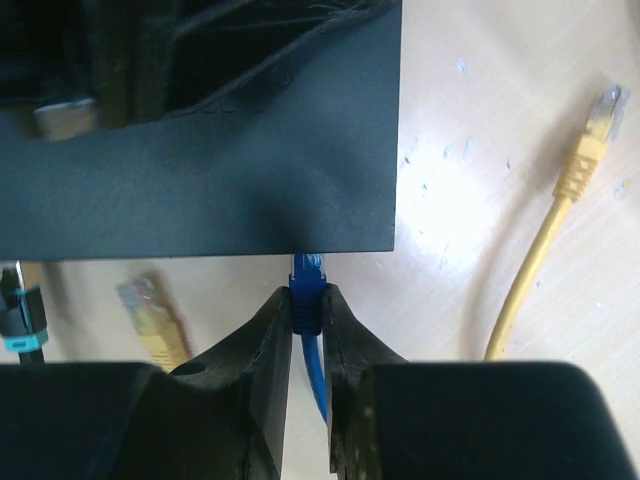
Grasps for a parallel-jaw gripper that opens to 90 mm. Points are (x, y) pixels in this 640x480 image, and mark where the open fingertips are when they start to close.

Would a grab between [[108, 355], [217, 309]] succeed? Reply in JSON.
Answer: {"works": true}

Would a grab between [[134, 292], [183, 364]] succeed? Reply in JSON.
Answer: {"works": false, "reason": "slips"}

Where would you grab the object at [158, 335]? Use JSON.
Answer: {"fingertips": [[118, 343], [201, 312]]}

